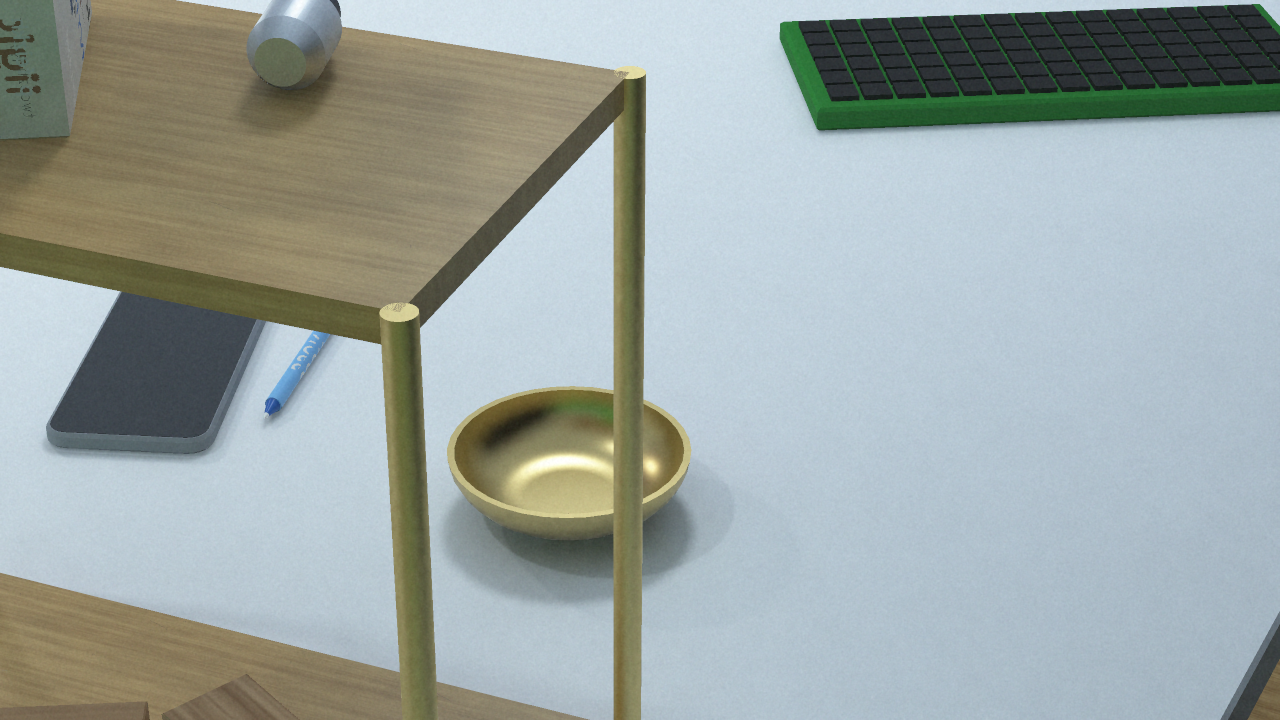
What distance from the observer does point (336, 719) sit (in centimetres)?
86.6

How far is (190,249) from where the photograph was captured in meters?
0.63

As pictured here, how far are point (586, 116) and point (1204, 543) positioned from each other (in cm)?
40.5

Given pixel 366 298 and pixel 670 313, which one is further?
pixel 670 313

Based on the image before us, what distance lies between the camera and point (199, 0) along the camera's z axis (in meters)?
1.49

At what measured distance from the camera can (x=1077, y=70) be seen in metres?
1.36

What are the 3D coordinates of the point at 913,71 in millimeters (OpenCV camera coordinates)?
(157, -166, 1362)

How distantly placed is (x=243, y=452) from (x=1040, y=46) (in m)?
0.59

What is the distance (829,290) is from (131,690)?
43.5 cm

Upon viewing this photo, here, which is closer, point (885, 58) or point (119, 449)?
point (119, 449)

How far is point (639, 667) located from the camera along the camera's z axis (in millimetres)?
845

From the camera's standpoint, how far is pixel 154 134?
0.69 meters

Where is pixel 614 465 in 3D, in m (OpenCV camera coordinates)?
(-0.009, 0.036, 0.803)

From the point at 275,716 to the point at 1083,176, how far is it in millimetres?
635

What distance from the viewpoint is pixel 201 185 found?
662 mm

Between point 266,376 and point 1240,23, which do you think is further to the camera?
point 1240,23

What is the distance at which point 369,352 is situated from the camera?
1.12 m
